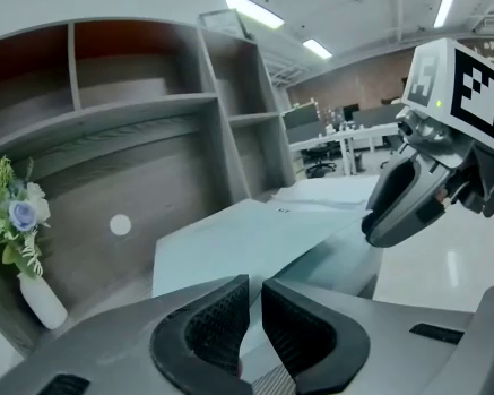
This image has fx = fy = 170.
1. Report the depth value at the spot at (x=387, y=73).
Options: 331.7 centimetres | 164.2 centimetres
331.7 centimetres
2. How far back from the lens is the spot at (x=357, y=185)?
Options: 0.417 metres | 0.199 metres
0.417 metres
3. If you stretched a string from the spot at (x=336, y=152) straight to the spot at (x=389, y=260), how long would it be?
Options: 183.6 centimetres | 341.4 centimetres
341.4 centimetres
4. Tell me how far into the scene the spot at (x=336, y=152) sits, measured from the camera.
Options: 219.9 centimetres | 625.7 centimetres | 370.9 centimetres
370.9 centimetres
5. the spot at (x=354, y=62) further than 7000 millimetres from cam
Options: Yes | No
No
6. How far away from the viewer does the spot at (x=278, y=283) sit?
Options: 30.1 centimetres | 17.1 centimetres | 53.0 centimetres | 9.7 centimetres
9.7 centimetres
